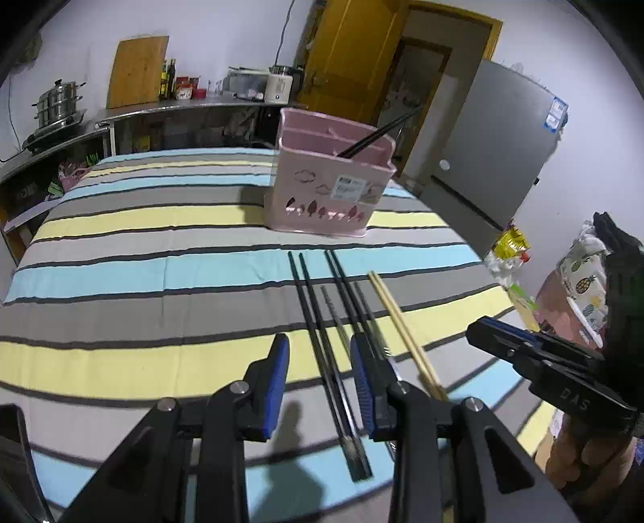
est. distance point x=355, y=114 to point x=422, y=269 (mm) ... 1901
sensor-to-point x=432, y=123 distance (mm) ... 2362
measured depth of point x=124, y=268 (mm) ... 200
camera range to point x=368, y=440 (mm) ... 158
